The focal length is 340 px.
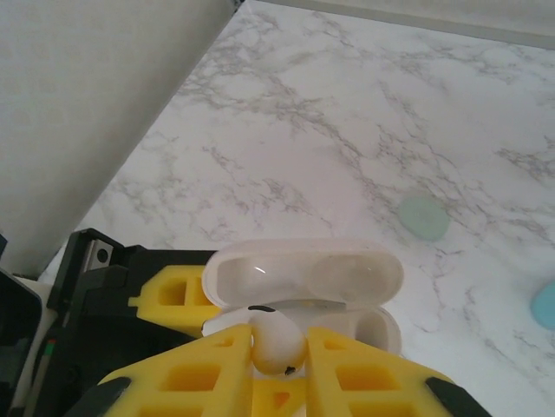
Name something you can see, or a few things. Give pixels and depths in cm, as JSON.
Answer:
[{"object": "white earbud", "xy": [276, 340], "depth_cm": 8.4}]

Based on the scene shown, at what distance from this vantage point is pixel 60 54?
53.7 centimetres

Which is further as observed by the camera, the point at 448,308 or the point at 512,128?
the point at 512,128

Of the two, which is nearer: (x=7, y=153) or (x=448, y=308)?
(x=448, y=308)

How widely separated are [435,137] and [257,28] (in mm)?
412

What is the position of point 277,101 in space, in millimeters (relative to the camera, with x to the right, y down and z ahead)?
(1, -184, 574)

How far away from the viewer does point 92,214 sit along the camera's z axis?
61.8 centimetres

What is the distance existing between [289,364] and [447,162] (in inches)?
16.94

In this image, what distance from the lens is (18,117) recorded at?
52.7 cm

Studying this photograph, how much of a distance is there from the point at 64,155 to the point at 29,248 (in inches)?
7.26

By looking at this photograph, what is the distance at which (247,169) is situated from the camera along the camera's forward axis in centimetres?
54.1

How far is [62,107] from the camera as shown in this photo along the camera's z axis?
572 millimetres

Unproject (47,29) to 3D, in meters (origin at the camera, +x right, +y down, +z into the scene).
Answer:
(-0.346, -0.272, 0.510)

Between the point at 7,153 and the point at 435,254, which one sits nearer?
the point at 435,254

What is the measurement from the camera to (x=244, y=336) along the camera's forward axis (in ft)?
0.269

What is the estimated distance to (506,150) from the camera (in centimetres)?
42.1

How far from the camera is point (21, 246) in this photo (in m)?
0.614

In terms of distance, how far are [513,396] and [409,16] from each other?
54.9 cm
